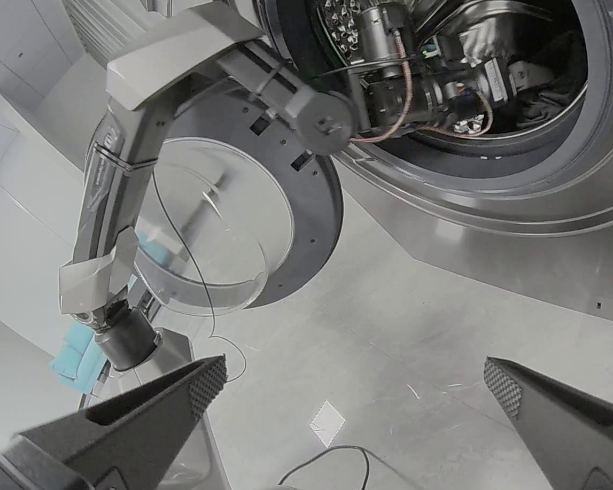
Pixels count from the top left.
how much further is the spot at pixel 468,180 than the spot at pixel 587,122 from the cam Around 15.6 cm, I think.
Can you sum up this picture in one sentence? A wrist camera view shows a robot arm reaching into the drum of an open front-loading washing machine, above a pale grey floor.
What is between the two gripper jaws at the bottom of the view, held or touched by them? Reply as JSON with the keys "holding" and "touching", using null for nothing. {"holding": null, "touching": null}
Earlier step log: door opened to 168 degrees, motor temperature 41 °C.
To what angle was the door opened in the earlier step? The door was opened to 168 degrees.
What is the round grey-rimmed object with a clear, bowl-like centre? A washing machine door
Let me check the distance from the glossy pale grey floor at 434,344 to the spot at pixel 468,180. Just about 38.5 cm.
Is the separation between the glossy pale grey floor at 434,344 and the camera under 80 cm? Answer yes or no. Yes
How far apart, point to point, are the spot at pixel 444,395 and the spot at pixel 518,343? Best guess: 16.8 cm.
